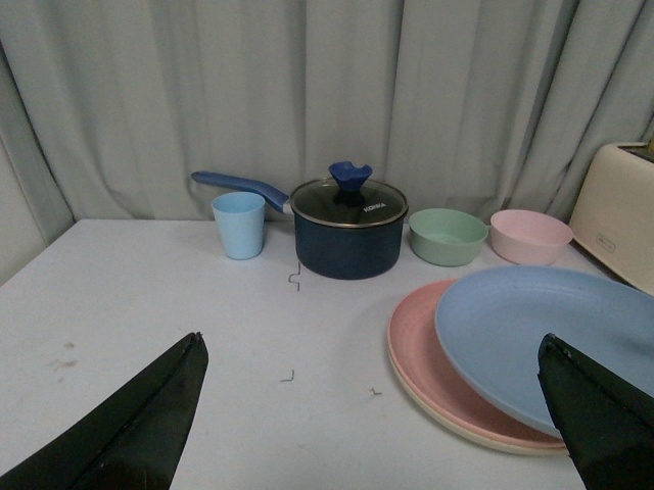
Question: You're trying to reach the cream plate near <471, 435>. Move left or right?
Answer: Looks like right.

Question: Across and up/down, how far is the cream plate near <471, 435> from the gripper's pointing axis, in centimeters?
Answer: Go 11.4cm to the right and 23.9cm down.

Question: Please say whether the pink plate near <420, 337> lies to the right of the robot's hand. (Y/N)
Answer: Y

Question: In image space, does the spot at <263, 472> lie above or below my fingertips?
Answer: In the photo, the spot at <263, 472> is below the fingertips.

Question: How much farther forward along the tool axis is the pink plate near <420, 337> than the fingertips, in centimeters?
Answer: Looks like 26.5cm.

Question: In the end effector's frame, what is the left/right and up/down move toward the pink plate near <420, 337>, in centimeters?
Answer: Move the gripper 9.5cm to the right and 23.9cm down.

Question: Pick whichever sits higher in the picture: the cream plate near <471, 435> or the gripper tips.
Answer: In the picture, the gripper tips appear higher than the cream plate near <471, 435>.

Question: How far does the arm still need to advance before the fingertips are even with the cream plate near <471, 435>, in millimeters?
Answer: Roughly 143mm.

